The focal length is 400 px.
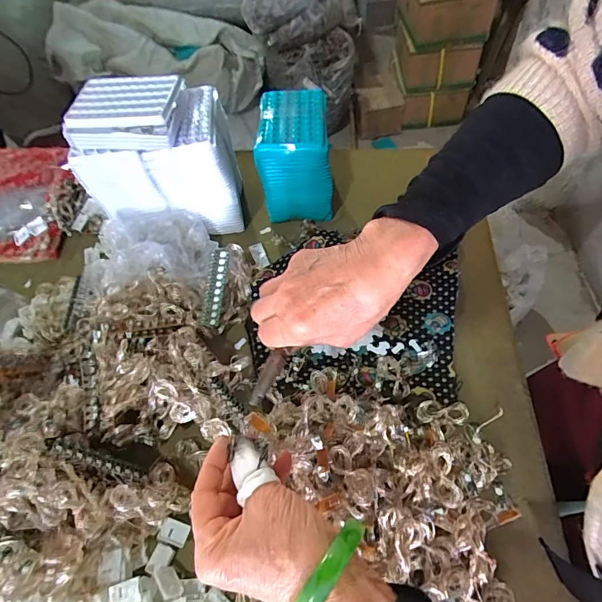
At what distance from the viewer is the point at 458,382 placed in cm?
45.8

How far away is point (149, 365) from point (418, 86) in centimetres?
181.5

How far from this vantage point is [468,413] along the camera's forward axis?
1.440 ft

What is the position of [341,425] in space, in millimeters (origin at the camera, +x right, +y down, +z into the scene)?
(39, 119, 380)

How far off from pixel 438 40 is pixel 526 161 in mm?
1697

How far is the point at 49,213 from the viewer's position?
61.4 cm

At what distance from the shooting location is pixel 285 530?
8.88 inches

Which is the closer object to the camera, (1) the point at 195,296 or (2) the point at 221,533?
(2) the point at 221,533

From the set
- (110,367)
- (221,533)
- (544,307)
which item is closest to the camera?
(221,533)

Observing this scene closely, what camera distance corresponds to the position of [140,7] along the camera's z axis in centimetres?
163.3

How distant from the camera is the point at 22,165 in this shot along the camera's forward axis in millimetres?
707

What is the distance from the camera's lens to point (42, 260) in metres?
0.605

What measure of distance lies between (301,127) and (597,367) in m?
0.422

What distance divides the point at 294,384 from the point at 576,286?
1.355 metres

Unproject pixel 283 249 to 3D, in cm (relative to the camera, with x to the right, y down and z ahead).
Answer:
(-2.5, -7.5, 57.4)

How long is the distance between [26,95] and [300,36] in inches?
39.64

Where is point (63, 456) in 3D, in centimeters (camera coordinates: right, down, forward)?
(-22.0, 14.5, 36.8)

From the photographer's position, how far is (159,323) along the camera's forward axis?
492 millimetres

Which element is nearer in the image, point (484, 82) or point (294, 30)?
point (294, 30)

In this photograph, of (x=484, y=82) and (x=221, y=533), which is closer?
(x=221, y=533)

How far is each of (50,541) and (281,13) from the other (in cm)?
168.7

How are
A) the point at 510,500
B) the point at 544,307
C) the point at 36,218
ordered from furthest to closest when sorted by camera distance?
1. the point at 544,307
2. the point at 36,218
3. the point at 510,500

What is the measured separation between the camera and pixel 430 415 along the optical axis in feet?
1.447
